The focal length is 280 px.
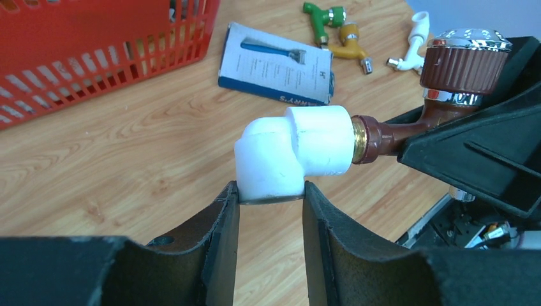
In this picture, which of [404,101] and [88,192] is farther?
[404,101]

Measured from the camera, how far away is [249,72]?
0.453 m

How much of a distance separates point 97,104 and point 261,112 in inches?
9.85

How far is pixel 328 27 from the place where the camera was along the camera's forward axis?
570mm

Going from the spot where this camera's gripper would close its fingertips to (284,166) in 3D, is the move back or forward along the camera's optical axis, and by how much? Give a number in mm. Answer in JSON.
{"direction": "back", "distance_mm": 23}

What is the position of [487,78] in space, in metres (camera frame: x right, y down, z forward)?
(0.107, -0.039, 0.138)

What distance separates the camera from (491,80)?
0.139m

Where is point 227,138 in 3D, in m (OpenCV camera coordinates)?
(-0.077, -0.027, 0.441)

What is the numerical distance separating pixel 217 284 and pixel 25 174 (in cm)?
41.4

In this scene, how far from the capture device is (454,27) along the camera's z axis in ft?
2.180

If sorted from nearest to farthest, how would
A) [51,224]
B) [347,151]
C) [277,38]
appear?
[347,151] < [51,224] < [277,38]

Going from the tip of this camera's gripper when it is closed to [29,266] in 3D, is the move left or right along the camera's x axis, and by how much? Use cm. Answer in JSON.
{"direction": "left", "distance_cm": 2.8}

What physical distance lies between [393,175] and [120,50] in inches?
18.42

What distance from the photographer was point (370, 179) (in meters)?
0.484

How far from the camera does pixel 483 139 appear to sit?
14.6 centimetres

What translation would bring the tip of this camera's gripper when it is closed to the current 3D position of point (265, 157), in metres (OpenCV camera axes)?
(-0.003, -0.017, -0.022)

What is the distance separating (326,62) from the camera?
19.69 inches

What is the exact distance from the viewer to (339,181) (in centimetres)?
46.7

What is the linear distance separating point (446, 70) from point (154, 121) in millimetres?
390

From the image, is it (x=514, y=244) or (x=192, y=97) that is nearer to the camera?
(x=192, y=97)

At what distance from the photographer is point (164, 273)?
47mm

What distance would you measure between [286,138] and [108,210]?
338mm

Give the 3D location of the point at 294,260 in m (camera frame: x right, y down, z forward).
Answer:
(0.028, 0.155, 0.407)

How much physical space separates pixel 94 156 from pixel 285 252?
0.304 metres

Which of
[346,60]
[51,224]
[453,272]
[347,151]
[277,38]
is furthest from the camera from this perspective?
[346,60]

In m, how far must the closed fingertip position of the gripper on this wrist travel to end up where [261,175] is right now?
0.025

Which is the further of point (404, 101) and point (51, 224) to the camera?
point (404, 101)
